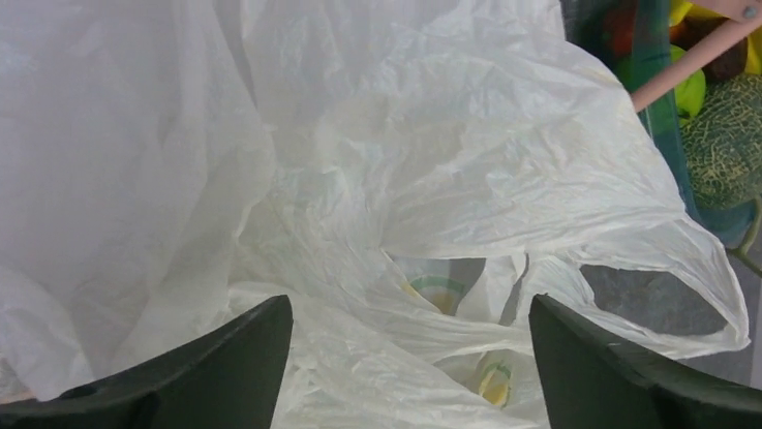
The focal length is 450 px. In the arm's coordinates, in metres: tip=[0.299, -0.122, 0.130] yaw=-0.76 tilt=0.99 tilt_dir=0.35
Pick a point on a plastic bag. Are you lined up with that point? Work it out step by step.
Plastic bag: pixel (230, 147)
Spot straight below the gripper: (312, 282)
Offset right in the picture ≈ -0.047 m
Offset up in the picture ≈ 0.054 m
Picture right, in the arm's axes = (cos(yaw), sin(yaw)) = (cos(-0.76), sin(-0.76)) = (0.725, -0.689)
Picture up, in the arm's axes = (-sin(yaw), cos(yaw)) = (0.689, 0.725)
Move = offset right * picture right + offset up * picture up = -0.047 * (0.725, -0.689) + 0.054 * (0.689, 0.725) = (0.003, 0.072) m
New position = tip + move = (0.299, -0.122) + (0.003, 0.072) = (0.302, -0.050) m
Length of the move = sqrt(0.003^2 + 0.072^2) = 0.072 m
Lined up (within 0.02 m)? 0.072 >= 0.02, so no
